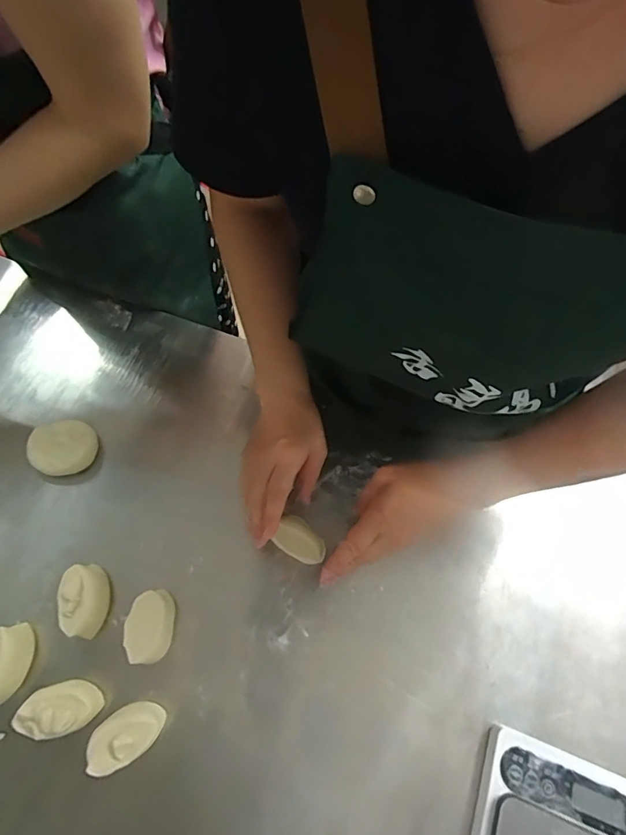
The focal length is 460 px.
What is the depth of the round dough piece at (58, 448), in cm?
52.9
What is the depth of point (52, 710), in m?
0.393
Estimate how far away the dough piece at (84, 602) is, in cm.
45.4
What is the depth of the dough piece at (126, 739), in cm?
41.0
